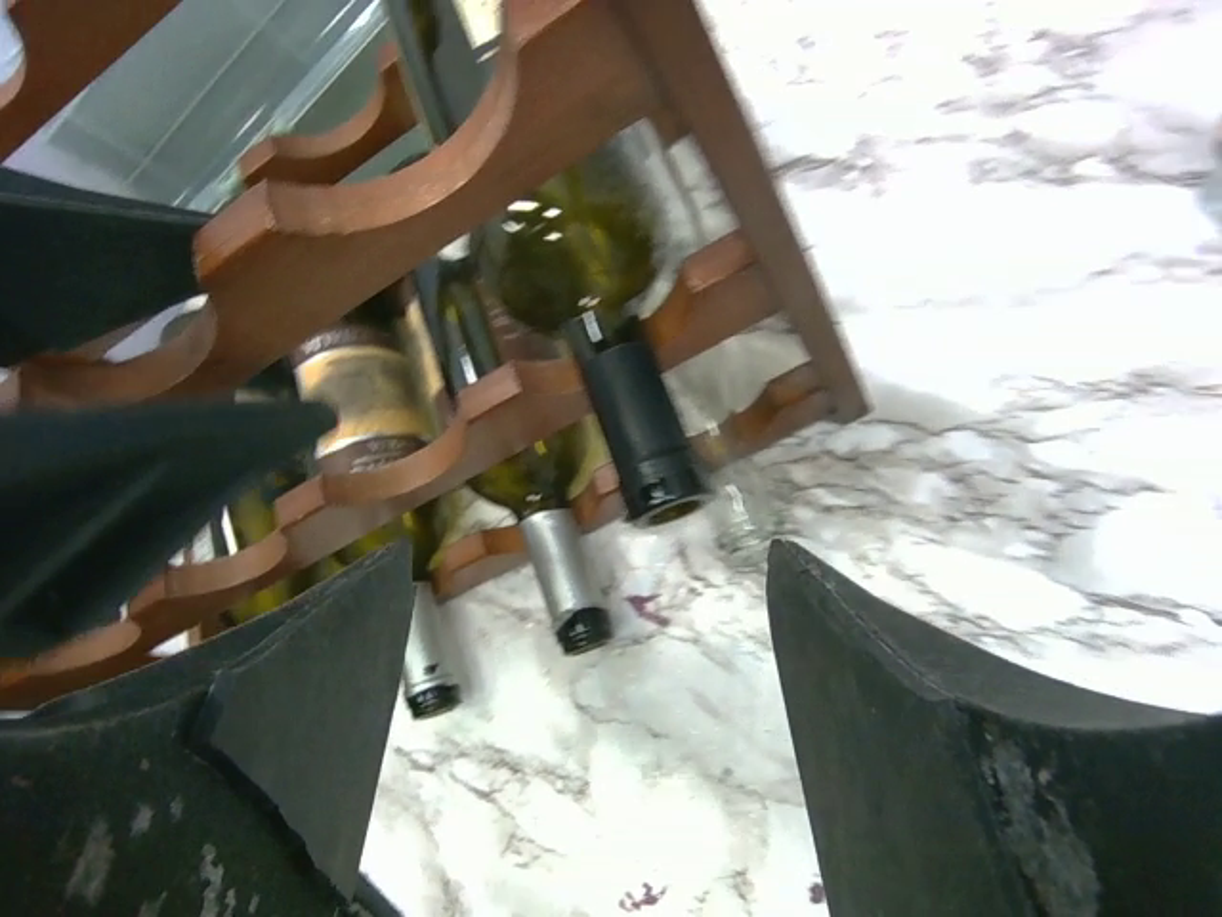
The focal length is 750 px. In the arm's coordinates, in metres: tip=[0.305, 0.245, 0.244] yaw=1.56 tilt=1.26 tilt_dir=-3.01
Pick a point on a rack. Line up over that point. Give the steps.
Rack: at (312, 243)
Spot straight below the gripper: (818, 663)
Gap right in the image: about -0.063 m
Gap up in the image: about 0.081 m
Image right, in the arm's axes = (cos(yaw), sin(yaw)) = (cos(1.56), sin(1.56)) = (0.011, 1.000)
Image up, in the arm's axes = (-sin(yaw), cos(yaw)) = (-1.000, 0.011)
Move = gap right * image right + gap up * image up = -0.063 * (0.011, 1.000) + 0.081 * (-1.000, 0.011) = (-0.082, -0.062) m
Goal = tip + move = (0.305, 0.245) + (-0.082, -0.062) = (0.223, 0.183) m
Distance to move = sqrt((-0.082)^2 + (-0.062)^2) = 0.103 m
Lined up before the move (within 0.02 m)? 0.103 >= 0.02, so no
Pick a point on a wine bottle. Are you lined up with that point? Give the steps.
Wine bottle: at (354, 367)
Spot straight below the gripper: (818, 663)
Gap right in the image: about -0.226 m
Gap up in the image: about 0.169 m
Image right, in the arm's axes = (cos(yaw), sin(yaw)) = (cos(1.56), sin(1.56)) = (0.011, 1.000)
Image up, in the arm's axes = (-sin(yaw), cos(yaw)) = (-1.000, 0.011)
Move = gap right * image right + gap up * image up = -0.226 * (0.011, 1.000) + 0.169 * (-1.000, 0.011) = (-0.171, -0.224) m
Goal = tip + move = (0.305, 0.245) + (-0.171, -0.224) = (0.134, 0.021) m
Distance to move = sqrt((-0.171)^2 + (-0.224)^2) = 0.282 m
Lined up (within 0.02 m)? 0.282 >= 0.02, so no
